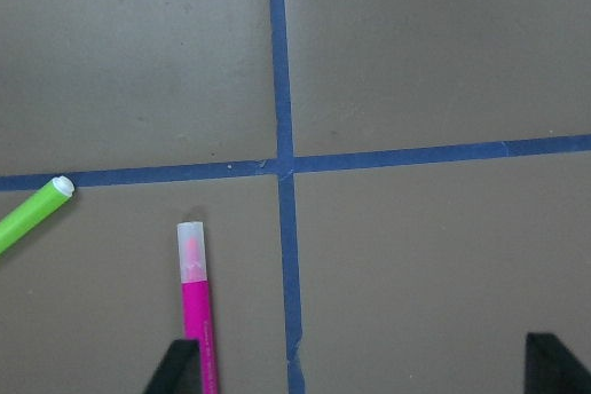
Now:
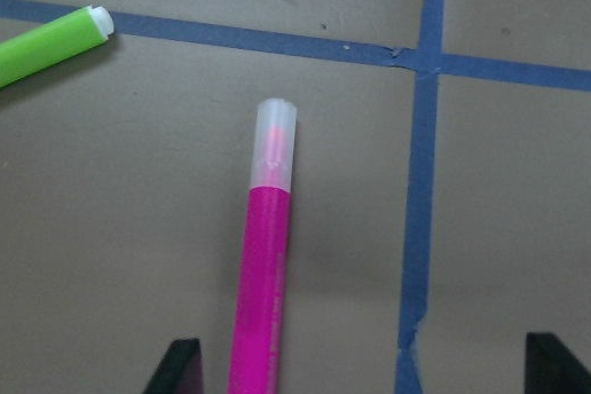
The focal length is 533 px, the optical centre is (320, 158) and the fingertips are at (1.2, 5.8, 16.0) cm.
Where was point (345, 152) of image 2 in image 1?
[239, 242]
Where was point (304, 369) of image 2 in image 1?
[233, 383]
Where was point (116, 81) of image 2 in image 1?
[83, 224]
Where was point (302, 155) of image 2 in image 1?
[213, 249]
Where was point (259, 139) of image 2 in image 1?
[181, 250]
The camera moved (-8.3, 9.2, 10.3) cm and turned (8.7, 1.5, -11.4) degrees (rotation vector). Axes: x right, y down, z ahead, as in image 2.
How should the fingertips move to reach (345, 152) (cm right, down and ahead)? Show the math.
Match in image 1: (239, 242)
Lens distortion: small
Without the rotation = (239, 242) rotated by (-8.7, -1.5, 11.4) degrees = (198, 308)
Shift in y = 308 - 152 = 156 px
Pixels from centre = 308 - 158 = 150 px
Depth = (focal length * move down - pixels from centre * move ahead) / shift = (533 * 9.2 - 150 * 10.3) / 156 = (4903.6 - 1545) / 156 = 3358.6 / 156 = 21.5 cm
Right of the camera = (x - centre x) * depth / focal length = (345 - 320) * 21.5 / 533 = 1.0 cm
Down from the camera = (y - centre y) * depth / focal length = (152 - 158) * 21.5 / 533 = -0.2 cm
Offset = (right, down, depth) - fingertips = (1.0, -0.2, 21.5) - (1.2, 5.8, 16.0) = (-0.2, -6.0, 5.5) cm
Between the fingers? no
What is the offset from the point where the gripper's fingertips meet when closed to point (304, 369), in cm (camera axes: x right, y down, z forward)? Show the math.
Match in image 1: (233, 383)
Lens distortion: small
Without the rotation = (233, 383) rotated by (-8.7, -1.5, 11.4) degrees = (156, 461)
Shift in x = 156 - 304 = -148 px
Pixels from centre = 156 - 320 = -164 px
Depth = (focal length * move right - pixels from centre * move ahead) / shift = (533 * (-8.3) - (-164) * 10.3) / (-148) = (-4423.9 - (-1689.2)) / (-148) = -2734.7 / (-148) = 18.5 cm
Right of the camera = (x - centre x) * depth / focal length = (304 - 320) * 18.5 / 533 = -0.6 cm
Down from the camera = (y - centre y) * depth / focal length = (369 - 158) * 18.5 / 533 = 7.3 cm
Offset = (right, down, depth) - fingertips = (-0.6, 7.3, 18.5) - (1.2, 5.8, 16.0) = (-1.8, 1.5, 2.5) cm
Between the fingers? no
